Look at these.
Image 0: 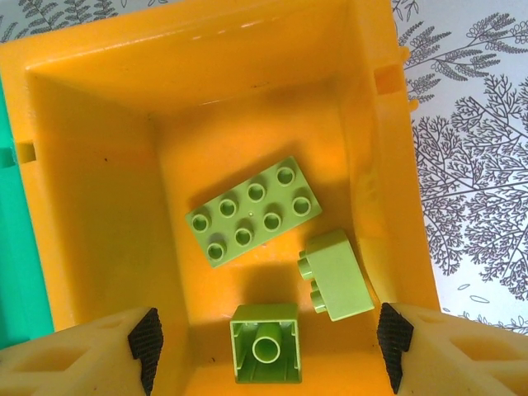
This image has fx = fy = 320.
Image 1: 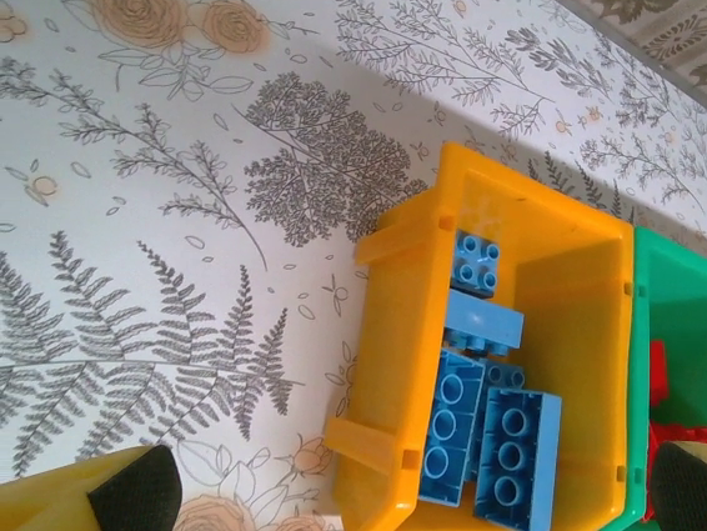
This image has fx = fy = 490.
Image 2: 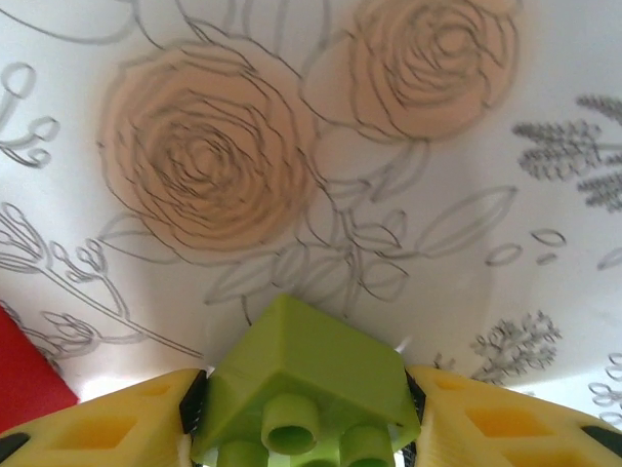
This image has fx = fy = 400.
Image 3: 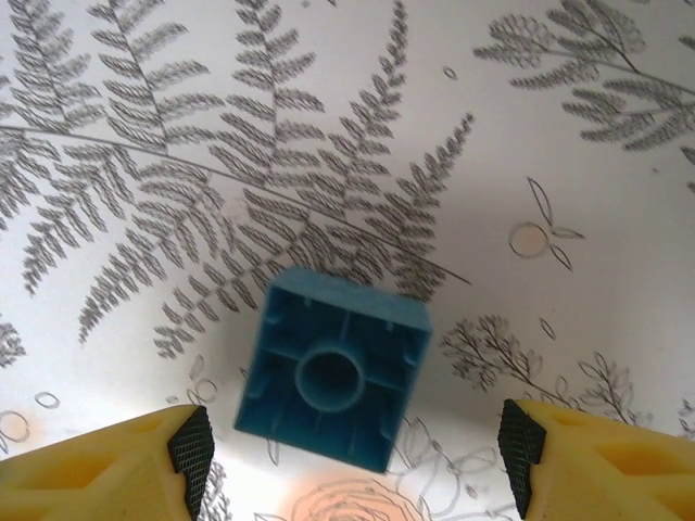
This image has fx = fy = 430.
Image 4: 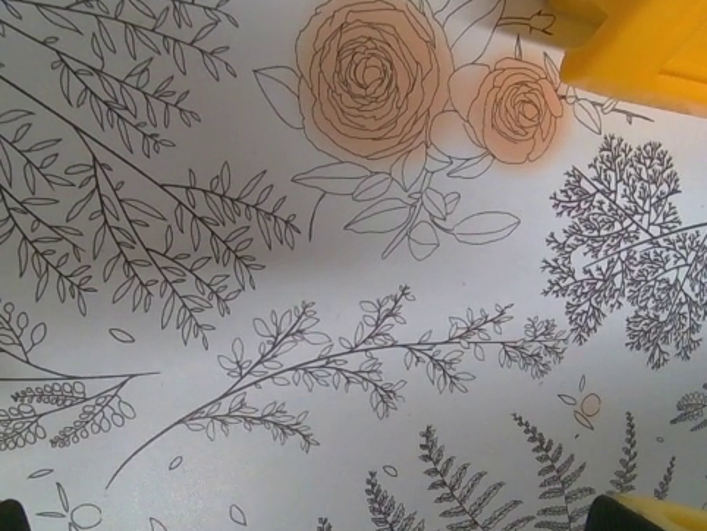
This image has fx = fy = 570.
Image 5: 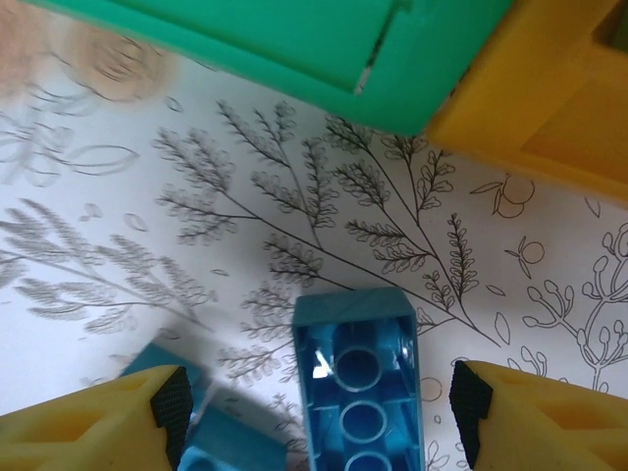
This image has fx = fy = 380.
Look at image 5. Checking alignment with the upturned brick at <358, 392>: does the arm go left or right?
right
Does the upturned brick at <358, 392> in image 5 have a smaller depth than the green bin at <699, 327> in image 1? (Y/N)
Y
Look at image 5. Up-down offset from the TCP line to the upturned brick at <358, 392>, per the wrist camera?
13 millimeters down
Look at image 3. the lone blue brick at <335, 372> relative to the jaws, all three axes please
5 millimeters left, 12 millimeters up, 3 millimeters forward
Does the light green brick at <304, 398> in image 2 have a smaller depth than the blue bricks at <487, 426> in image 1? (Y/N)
Y
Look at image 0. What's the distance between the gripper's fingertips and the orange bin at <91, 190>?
80 millimeters
